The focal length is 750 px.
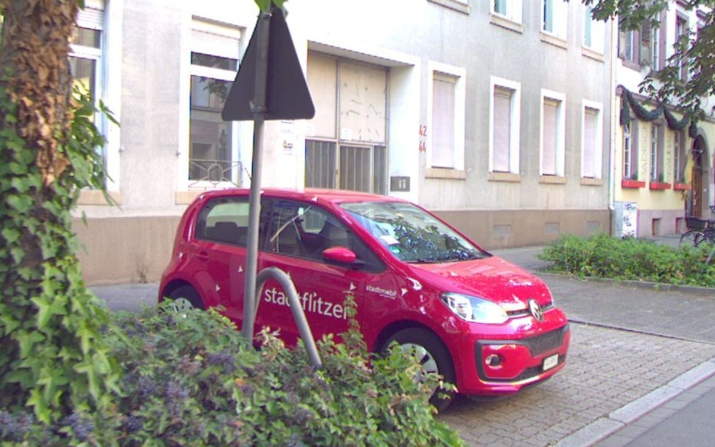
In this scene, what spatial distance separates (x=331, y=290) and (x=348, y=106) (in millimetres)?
8973

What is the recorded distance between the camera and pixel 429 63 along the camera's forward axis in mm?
15108

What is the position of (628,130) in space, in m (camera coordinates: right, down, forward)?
(8.26, -2.77, 23.72)

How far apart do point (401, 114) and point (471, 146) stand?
2177 millimetres

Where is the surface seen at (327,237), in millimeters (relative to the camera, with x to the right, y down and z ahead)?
(-276, 123, 6745)

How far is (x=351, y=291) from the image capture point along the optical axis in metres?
5.54

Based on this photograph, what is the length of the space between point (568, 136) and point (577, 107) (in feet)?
3.22

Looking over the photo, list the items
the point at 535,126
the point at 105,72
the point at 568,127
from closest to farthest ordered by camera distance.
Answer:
the point at 105,72 < the point at 535,126 < the point at 568,127

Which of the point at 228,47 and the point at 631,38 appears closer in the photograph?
the point at 228,47

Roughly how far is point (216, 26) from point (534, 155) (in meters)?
10.1

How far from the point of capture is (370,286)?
5457 mm

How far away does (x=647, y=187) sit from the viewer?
24905 mm

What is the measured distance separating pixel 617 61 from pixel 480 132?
794 centimetres

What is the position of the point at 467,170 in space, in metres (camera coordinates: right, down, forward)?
(2.32, -1.10, 16.29)

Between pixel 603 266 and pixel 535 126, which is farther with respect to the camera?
pixel 535 126

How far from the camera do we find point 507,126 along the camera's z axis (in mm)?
17964

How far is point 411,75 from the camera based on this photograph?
1489 centimetres

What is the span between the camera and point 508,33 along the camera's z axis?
57.6ft

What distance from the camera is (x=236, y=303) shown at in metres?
6.26

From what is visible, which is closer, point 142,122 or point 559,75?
point 142,122

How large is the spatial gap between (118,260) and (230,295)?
3981 mm

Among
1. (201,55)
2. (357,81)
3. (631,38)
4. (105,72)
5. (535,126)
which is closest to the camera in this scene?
(105,72)

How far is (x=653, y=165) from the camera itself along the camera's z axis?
25.2 m
